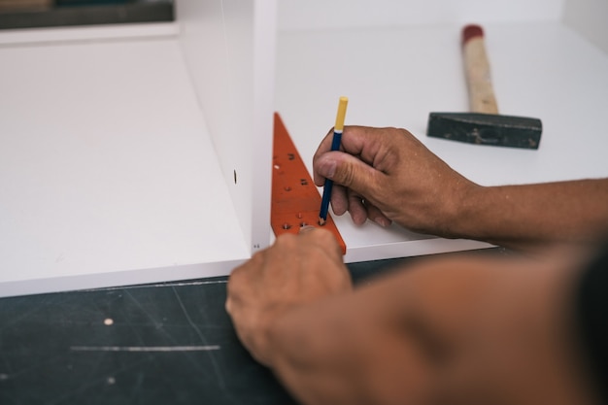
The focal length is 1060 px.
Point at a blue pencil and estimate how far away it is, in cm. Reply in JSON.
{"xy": [333, 148], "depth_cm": 112.0}
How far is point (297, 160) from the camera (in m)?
1.261
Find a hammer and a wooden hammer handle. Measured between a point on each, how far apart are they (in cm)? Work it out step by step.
Hammer: pixel (483, 106), depth ≈ 138.2 cm
Wooden hammer handle: pixel (478, 71), depth ≈ 147.0 cm
Offset in the image plane ≈ 5.7 cm
Depth offset = 147.0 - 138.2 = 8.8 cm
Straight-line distance = √(offset in the image plane² + depth offset²) = √(5.7² + 8.8²) = 10.5 cm
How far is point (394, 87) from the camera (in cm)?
145.8
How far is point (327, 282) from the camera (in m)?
0.945
